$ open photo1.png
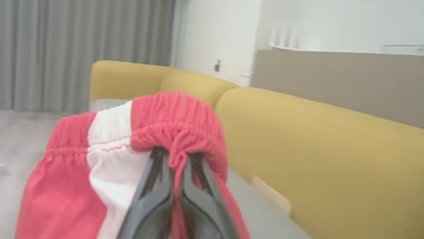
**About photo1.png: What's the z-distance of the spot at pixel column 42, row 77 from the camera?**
3.33 m

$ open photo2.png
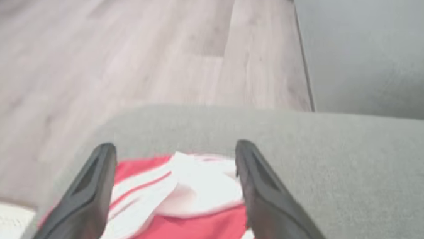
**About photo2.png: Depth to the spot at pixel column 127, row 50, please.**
1.26 m

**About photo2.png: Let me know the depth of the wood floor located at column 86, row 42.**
1.32 m

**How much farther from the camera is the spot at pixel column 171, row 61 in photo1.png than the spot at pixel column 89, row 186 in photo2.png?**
3.72 m

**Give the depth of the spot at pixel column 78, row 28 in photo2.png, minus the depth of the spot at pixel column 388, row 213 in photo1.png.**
0.67 m

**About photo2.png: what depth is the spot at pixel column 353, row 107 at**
0.59 m

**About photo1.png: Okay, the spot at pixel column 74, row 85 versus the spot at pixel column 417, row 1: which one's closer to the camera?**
the spot at pixel column 417, row 1

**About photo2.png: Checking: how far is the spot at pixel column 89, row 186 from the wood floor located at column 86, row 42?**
1.40 m

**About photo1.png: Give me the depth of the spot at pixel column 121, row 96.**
2.73 m

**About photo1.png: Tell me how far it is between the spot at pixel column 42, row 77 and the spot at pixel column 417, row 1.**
3.41 m

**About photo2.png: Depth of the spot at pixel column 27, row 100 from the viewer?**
0.99 m

